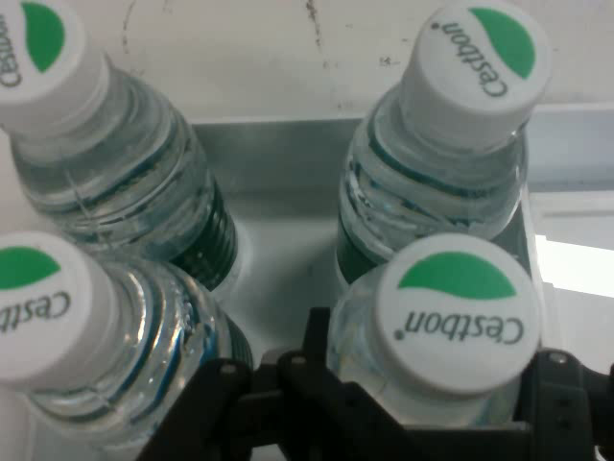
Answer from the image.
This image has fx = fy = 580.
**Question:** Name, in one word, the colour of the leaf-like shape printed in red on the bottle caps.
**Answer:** Green

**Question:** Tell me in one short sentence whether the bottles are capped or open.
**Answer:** The bottles are all capped.

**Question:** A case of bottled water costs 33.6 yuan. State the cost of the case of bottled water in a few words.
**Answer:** 33.6 yuan

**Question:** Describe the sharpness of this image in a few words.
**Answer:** Slightly soft and grainy

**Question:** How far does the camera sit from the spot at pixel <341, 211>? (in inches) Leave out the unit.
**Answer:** 8.5

